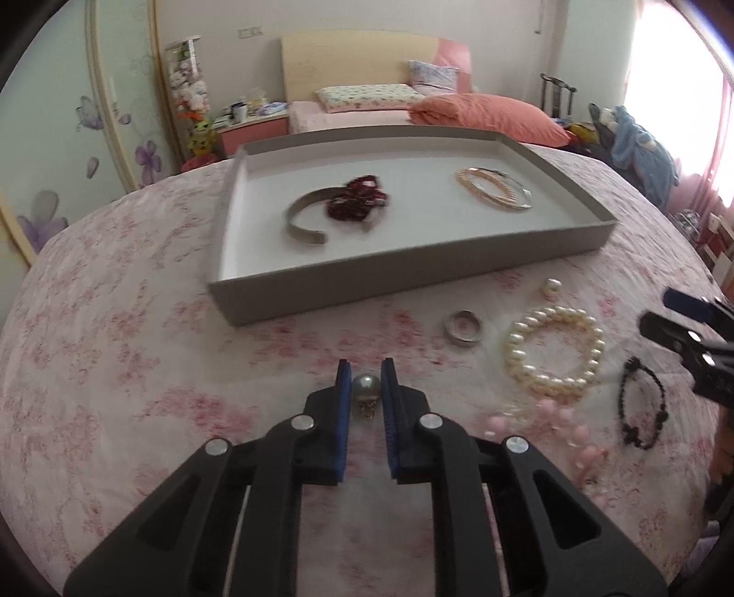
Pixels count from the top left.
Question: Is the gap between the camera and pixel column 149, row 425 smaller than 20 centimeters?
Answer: Yes

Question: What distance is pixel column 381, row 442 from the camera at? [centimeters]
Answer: ~11.0 centimeters

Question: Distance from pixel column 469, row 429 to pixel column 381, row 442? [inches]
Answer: ~1.6 inches

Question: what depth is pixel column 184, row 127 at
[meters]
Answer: ~1.395 meters

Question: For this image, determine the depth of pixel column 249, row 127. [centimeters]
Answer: ~142.7 centimeters

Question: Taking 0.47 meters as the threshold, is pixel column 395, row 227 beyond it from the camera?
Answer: No

